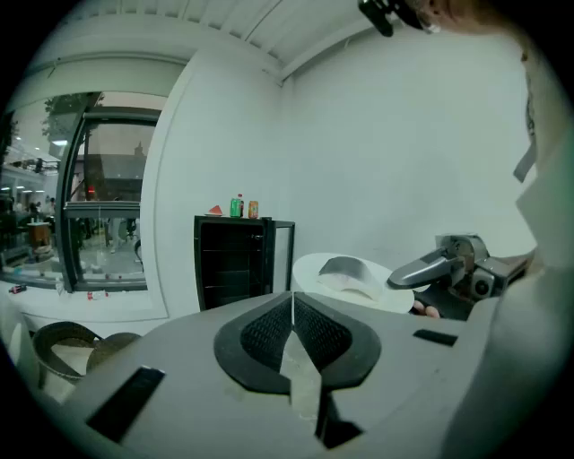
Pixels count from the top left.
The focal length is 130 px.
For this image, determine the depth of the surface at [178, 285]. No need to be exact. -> 76 centimetres
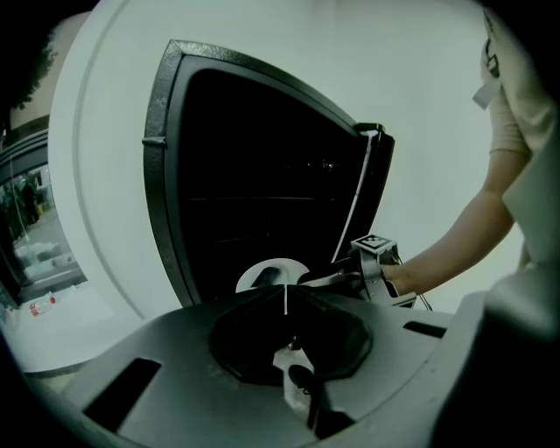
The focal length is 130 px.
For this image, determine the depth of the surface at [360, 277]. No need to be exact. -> 17 centimetres
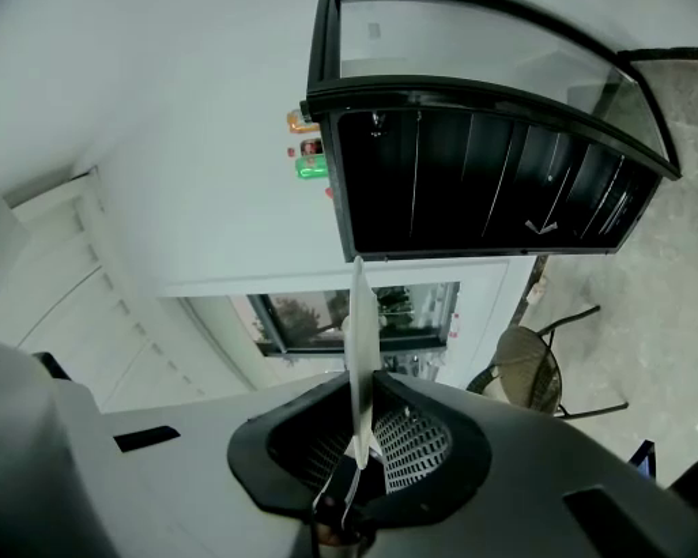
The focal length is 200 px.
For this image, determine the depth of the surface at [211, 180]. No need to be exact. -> 71 centimetres
